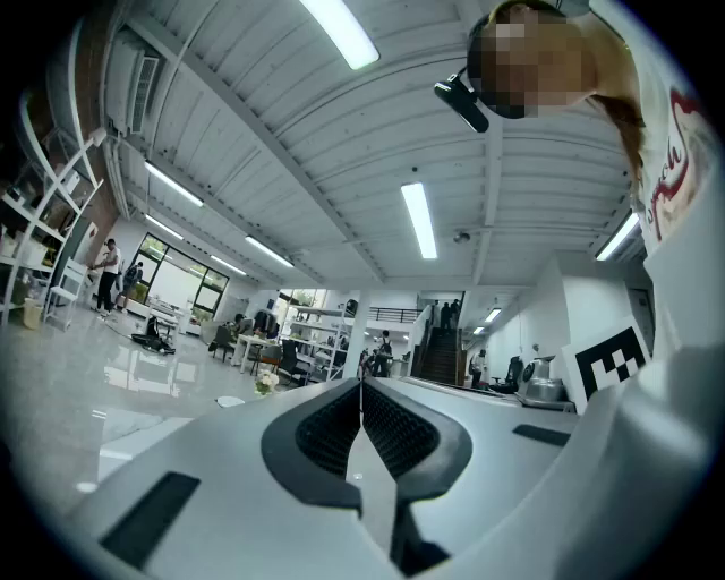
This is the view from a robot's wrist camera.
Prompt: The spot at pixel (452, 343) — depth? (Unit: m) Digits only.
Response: 5.92

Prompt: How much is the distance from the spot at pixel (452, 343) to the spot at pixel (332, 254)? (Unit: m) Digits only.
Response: 5.46

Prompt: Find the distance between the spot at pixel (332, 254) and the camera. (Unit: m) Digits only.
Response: 3.58

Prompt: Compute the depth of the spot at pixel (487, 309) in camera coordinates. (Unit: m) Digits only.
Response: 4.41

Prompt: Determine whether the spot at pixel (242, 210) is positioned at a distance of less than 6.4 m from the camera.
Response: yes

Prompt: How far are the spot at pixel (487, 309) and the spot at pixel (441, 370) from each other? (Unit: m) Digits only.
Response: 2.51

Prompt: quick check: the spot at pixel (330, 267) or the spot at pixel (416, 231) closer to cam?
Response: spot at pixel (416, 231)

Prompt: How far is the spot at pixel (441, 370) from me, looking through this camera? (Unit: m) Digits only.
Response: 5.18

